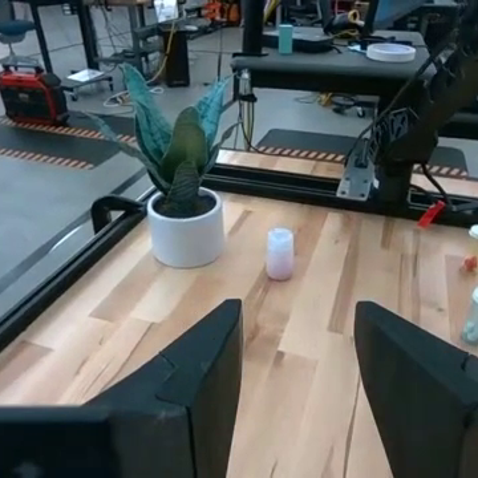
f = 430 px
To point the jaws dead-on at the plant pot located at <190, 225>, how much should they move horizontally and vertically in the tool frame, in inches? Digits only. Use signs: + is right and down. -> [-3.9, 4.1]
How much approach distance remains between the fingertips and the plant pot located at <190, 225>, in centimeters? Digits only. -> 41.0
